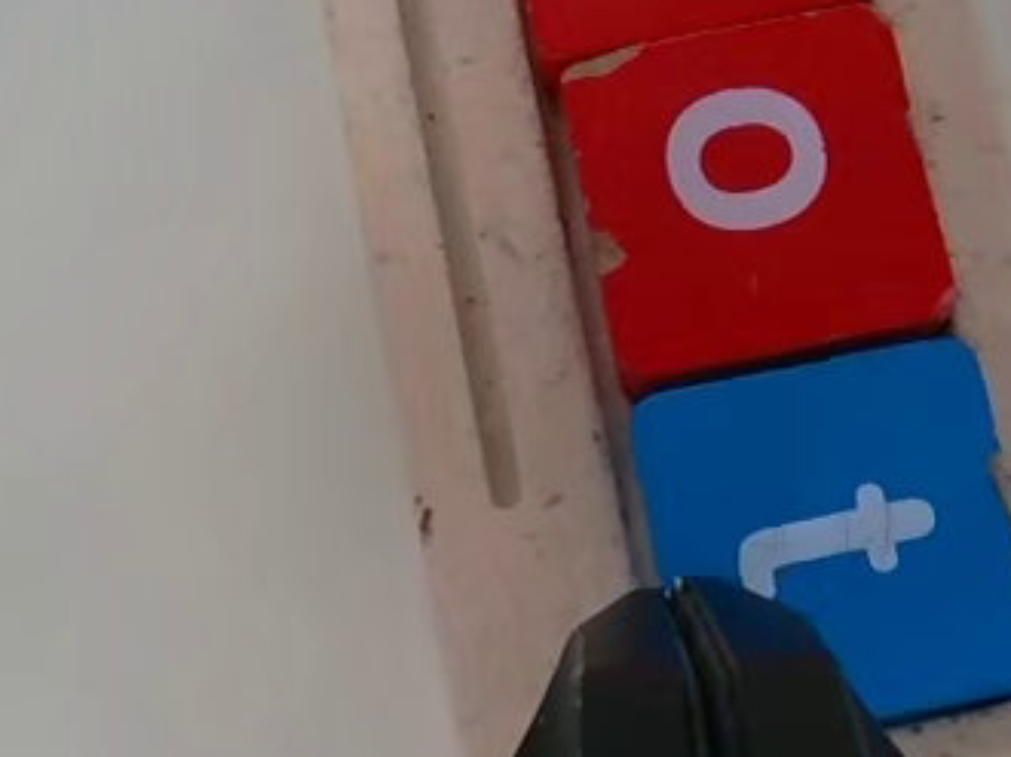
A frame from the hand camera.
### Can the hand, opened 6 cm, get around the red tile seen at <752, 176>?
yes

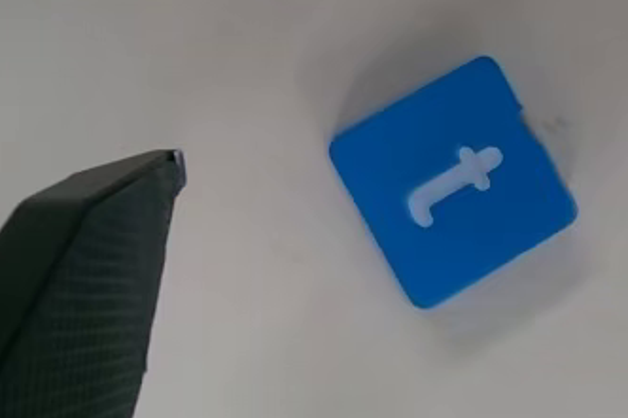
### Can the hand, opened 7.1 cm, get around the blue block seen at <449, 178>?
yes

